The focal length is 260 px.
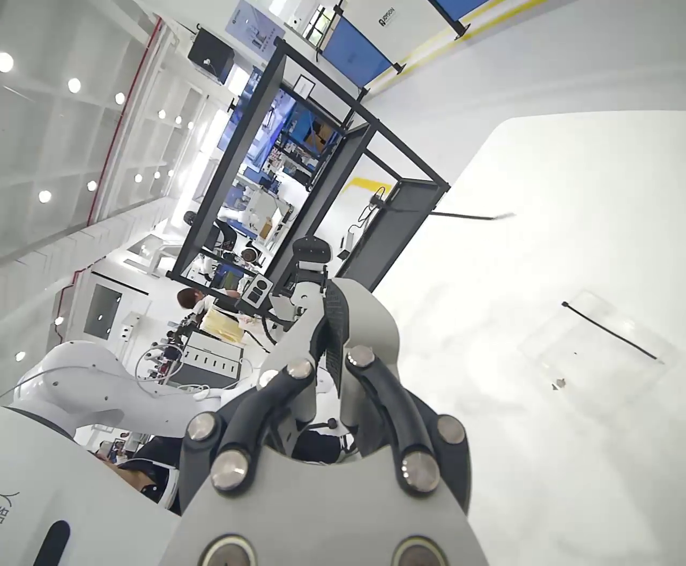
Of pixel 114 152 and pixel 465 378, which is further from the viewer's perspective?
pixel 114 152

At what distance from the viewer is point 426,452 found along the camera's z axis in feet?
0.198

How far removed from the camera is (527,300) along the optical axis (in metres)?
0.335

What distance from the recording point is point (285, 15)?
341.4 centimetres

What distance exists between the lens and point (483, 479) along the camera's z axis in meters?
0.294

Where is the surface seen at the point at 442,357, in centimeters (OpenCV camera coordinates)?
(17.1, 11.6, 40.8)

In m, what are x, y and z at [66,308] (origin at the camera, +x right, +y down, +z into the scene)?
(-4.255, 0.354, 3.928)

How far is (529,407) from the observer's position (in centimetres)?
28.6

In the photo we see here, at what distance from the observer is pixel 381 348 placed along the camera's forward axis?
0.296ft

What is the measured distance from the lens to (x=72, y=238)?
3.487m

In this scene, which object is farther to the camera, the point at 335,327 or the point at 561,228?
the point at 561,228

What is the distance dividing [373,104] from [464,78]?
7.326 ft

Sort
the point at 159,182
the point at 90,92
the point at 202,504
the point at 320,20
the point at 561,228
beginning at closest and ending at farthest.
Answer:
the point at 202,504 < the point at 561,228 < the point at 90,92 < the point at 320,20 < the point at 159,182

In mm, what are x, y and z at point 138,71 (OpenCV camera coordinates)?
(-2801, -3082, 3373)

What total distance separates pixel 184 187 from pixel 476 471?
6254 millimetres

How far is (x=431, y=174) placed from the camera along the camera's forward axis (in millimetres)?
878

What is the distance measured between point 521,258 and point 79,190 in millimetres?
5266

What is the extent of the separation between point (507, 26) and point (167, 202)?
5.844 metres

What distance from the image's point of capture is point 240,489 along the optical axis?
54 mm

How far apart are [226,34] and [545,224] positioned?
15.746 ft

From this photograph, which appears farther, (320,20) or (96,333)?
(96,333)

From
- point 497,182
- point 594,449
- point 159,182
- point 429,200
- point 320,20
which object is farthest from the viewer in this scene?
point 159,182

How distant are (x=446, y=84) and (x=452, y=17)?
0.771 meters
